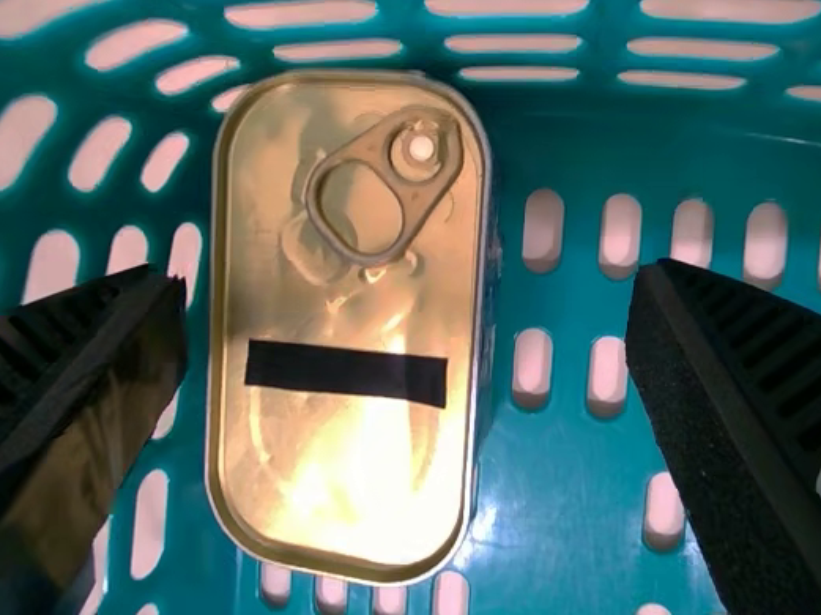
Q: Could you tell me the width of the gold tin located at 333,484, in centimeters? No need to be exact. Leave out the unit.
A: 6
